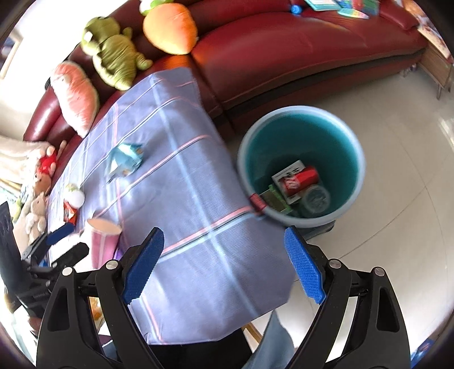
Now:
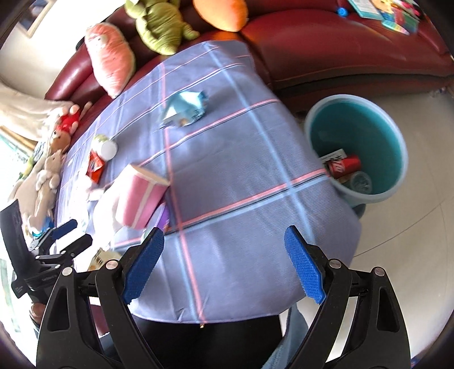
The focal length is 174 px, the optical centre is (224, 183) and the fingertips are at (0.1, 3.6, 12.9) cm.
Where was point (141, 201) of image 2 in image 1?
[100, 250]
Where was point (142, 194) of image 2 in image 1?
[99, 244]
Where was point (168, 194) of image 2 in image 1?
[122, 240]
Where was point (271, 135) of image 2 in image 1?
[194, 179]
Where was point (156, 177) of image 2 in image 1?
[111, 226]
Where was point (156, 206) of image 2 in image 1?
[114, 251]
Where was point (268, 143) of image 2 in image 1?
[191, 187]
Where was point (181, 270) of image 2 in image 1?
[140, 302]
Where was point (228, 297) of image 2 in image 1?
[175, 324]
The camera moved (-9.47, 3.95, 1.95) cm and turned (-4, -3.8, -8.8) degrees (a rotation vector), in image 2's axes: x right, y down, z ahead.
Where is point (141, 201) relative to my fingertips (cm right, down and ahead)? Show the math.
Same point in image 1: (100, 250)
Lens distortion: too large to triangulate
Estimated depth ~ 22.9 cm
Right of the camera ~ -11.9 cm
Down from the camera ~ 2.6 cm
Offset = (right, down, depth) - fingertips = (-11.9, 2.6, 22.9) - (0.1, 3.6, 12.9) = (-12.0, -1.0, 10.0) cm
Would closing now pinch that exact spot? no
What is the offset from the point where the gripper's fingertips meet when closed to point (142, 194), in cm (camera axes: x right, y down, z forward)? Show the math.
Same point in image 1: (99, 244)
Lens distortion: too large to triangulate
Estimated depth ~ 22.6 cm
Right of the camera ~ -11.6 cm
Down from the camera ~ 1.6 cm
Offset = (right, down, depth) - fingertips = (-11.6, 1.6, 22.6) - (0.1, 3.6, 12.9) = (-11.7, -2.0, 9.7) cm
Would closing now pinch that exact spot? no
